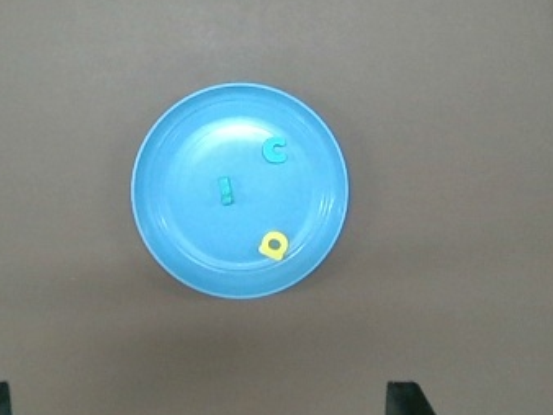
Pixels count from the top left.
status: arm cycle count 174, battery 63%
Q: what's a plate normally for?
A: It's normally used for serving or holding food.
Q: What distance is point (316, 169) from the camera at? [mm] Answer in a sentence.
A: The distance between the lens and point (316, 169) is 594 mm.
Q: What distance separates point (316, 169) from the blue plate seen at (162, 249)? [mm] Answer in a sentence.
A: A straight line from point (316, 169) to the blue plate seen at (162, 249) would be 161 mm long.
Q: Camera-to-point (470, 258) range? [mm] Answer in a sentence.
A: The distance from the camera to point (470, 258) is 627 mm.
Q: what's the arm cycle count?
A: The arm cycle count is 174.
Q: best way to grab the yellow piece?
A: Pinch it gently by its outer edges from above, since it's small and lying flat.
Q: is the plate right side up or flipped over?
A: It's right side up, with small pieces resting on it.
